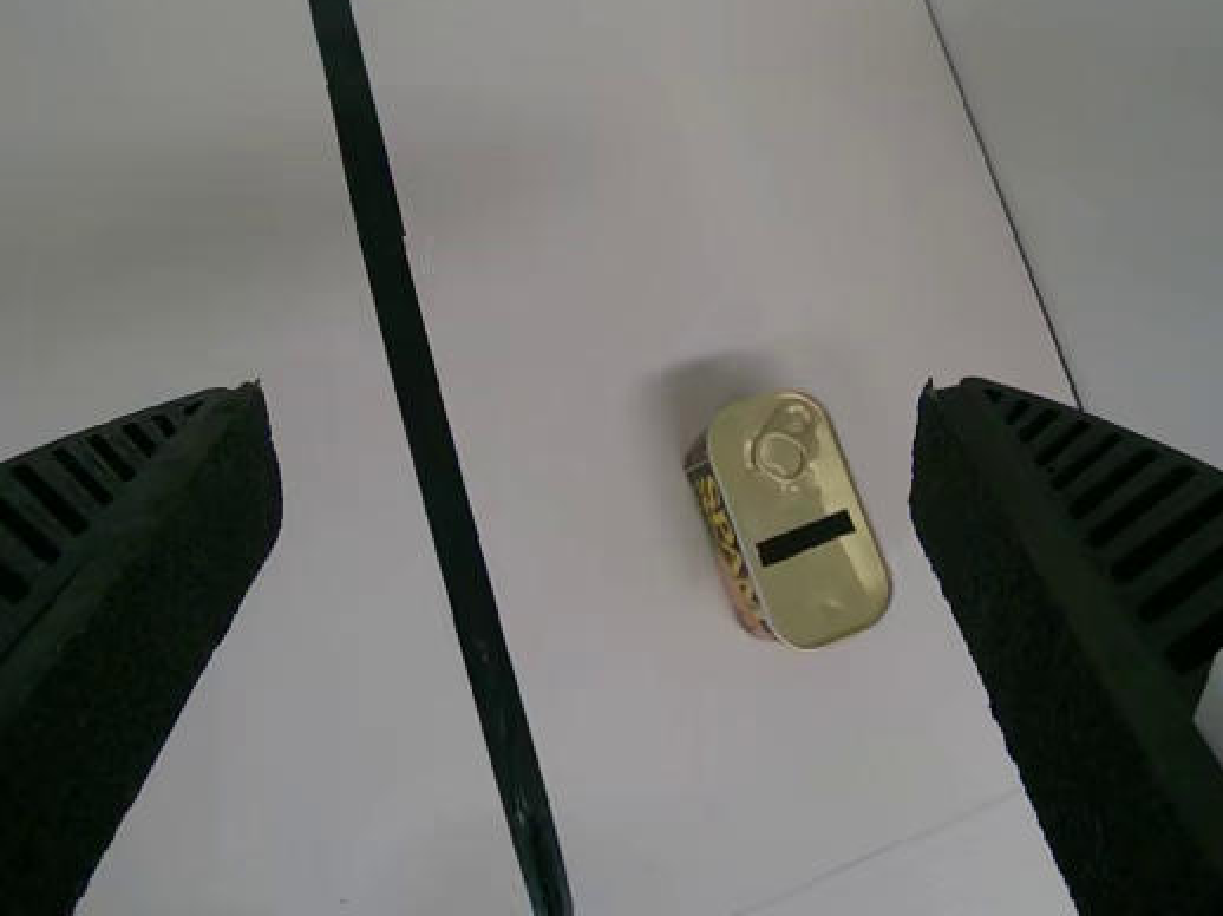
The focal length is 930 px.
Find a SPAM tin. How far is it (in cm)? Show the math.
Location: (794, 544)
Opposite edges: (738, 402), (830, 640)
Size in the image = sqrt((830 - 738)**2 + (640 - 402)**2) = 255 px
Physical size ~ 9.9 cm
Depth = focal length * physical size / size in the image = 930 * 9.9 / 255 = 36.1 cm
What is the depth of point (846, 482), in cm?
38.0
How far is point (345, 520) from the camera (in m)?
0.378
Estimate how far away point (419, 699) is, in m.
0.366
